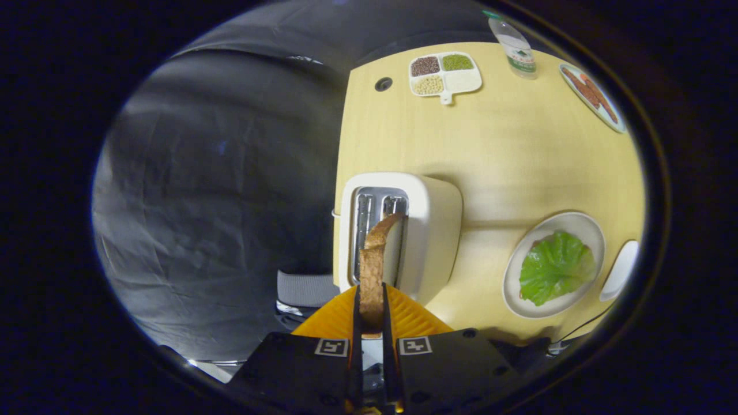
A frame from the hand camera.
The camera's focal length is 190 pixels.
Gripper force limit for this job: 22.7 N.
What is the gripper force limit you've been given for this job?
The gripper force limit is 22.7 N.
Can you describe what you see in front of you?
My gripper is holding a brown piece of what looks like bread at a white two-slot toaster on a light wooden table. Around it are a plate with green leaves, a divided white dish with small grains or beans, a clear bottle, and another plate with reddish-orange food. Dark fabric-like material fills the area to the left of the table.
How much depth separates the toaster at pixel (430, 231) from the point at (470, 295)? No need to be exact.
0.12 meters
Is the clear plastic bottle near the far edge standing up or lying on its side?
I can't tell for certain because the wide lens distorts the view near the edge, but it looks upright.
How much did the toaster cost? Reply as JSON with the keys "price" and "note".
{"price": null, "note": "The price can't be told from the photo."}
